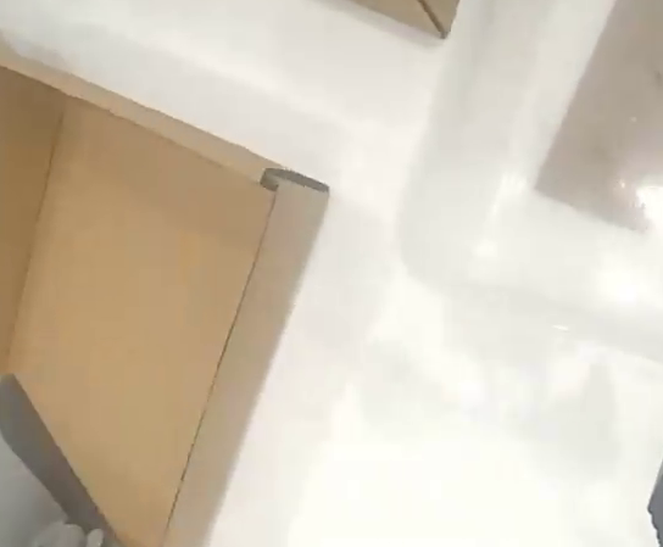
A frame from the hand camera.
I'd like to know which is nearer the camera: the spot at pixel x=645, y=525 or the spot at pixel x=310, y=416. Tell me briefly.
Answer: Should be the spot at pixel x=645, y=525.
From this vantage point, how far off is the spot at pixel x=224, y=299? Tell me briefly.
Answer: Depth: 37.4cm.
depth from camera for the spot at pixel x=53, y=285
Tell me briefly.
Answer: Around 43.9cm.
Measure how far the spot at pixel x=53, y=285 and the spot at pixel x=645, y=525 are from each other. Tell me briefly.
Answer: Best guess: 41.4cm.
